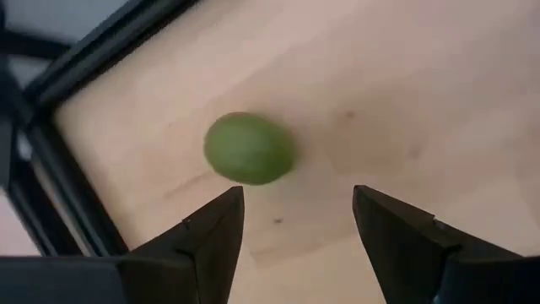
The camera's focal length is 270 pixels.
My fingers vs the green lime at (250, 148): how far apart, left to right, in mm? 24 mm left.
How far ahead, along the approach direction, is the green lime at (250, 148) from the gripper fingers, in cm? 5.8 cm.
